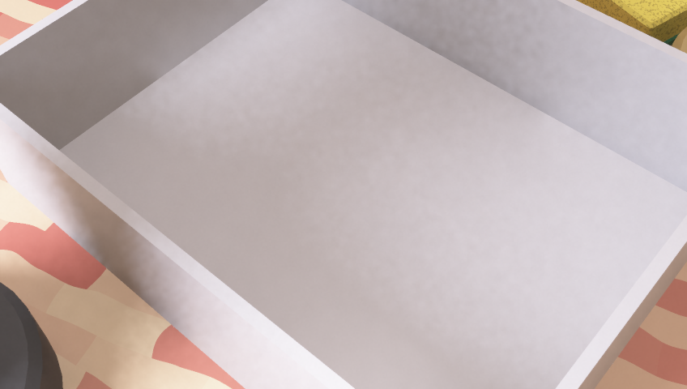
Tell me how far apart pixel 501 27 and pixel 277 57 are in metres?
0.122

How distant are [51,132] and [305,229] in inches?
5.30

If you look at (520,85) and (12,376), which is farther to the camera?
(520,85)

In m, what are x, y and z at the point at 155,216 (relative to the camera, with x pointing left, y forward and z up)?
(0.088, 0.381, -0.010)

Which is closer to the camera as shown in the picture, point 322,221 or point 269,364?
point 269,364

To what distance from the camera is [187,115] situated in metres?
0.419

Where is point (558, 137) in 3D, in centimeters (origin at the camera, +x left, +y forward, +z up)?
(-10.7, 40.6, 2.8)

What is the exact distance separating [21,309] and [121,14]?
151 millimetres

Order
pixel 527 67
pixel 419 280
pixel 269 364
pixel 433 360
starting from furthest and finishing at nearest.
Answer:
pixel 527 67, pixel 419 280, pixel 433 360, pixel 269 364

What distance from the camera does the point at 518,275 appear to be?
1.176 ft

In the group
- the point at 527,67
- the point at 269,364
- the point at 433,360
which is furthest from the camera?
the point at 527,67

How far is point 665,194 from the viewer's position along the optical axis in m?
0.384

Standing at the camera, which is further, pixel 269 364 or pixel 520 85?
pixel 520 85

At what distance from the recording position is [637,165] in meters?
0.395

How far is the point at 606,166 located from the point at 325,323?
0.522ft

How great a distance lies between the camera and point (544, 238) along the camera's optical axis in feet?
1.213

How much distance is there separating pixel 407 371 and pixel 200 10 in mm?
222

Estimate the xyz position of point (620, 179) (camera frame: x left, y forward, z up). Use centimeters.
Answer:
(-13.3, 39.0, 0.7)

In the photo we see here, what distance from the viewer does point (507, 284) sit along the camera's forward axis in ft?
1.167

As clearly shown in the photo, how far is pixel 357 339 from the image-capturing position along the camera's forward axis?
34.1 centimetres

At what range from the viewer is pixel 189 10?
426mm

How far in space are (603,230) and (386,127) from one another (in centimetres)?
11.7

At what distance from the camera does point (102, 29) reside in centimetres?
38.6
